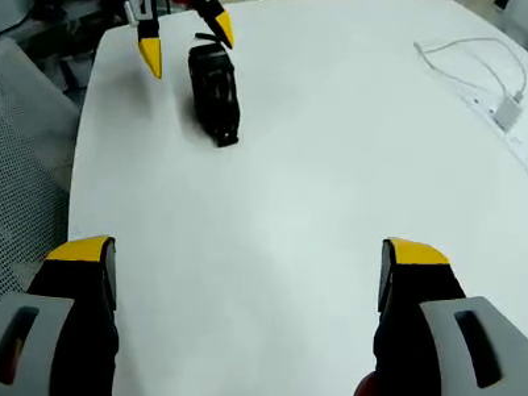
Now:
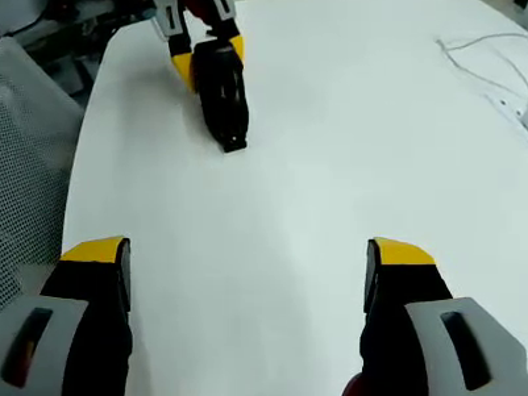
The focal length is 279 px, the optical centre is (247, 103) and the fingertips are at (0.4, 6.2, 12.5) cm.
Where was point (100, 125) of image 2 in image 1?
[97, 123]
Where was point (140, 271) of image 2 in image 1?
[131, 268]
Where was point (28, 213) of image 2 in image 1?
[28, 212]
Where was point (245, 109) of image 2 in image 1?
[236, 108]
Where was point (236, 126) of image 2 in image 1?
[228, 124]
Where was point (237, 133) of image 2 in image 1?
[230, 130]
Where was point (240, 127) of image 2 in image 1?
[233, 124]
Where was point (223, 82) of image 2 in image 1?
[217, 83]
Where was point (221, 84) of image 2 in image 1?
[216, 85]
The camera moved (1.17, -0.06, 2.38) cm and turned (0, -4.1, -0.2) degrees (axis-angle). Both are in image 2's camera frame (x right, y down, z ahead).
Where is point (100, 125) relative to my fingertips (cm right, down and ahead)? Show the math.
Match in image 1: (97, 123)
Lens distortion: too large to triangulate
Depth ≈ 31.0 cm
Right of the camera ≈ -18.1 cm
Down from the camera ≈ 2.7 cm
Offset = (right, down, depth) − fingertips = (-18.1, 2.7, 31.0) − (0.4, 6.2, 12.5) = (-18.5, -3.5, 18.5) cm
Between the fingers? no
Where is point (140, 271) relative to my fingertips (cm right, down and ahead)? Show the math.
Match in image 1: (131, 268)
Lens distortion: too large to triangulate
Depth ≈ 18.1 cm
Right of the camera ≈ -8.5 cm
Down from the camera ≈ 13.4 cm
Offset = (right, down, depth) − fingertips = (-8.5, 13.4, 18.1) − (0.4, 6.2, 12.5) = (-8.9, 7.2, 5.6) cm
Between the fingers? no
